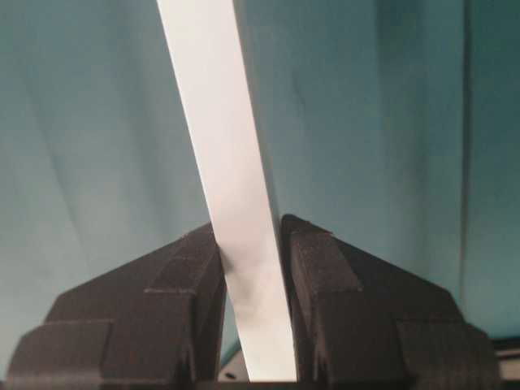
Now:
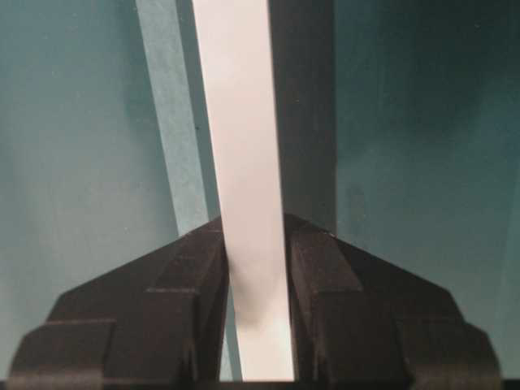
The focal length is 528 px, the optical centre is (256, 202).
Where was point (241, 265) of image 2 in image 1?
moved
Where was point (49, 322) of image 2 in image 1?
on the gripper
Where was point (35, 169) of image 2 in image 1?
[145, 72]
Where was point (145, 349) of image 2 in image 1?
on the gripper
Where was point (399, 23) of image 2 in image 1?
out of view
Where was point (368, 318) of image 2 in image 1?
on the gripper
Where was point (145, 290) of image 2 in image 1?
on the gripper
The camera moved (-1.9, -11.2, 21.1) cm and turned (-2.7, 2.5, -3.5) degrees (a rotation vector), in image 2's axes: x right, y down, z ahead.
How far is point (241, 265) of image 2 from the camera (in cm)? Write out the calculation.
Same point in image 1: it moved, so can't triangulate
Depth by eye ≈ 12.4 cm
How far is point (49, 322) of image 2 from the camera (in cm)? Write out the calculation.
Same point in image 1: it moves with the camera, so can't triangulate
Depth by eye ≈ 8.1 cm
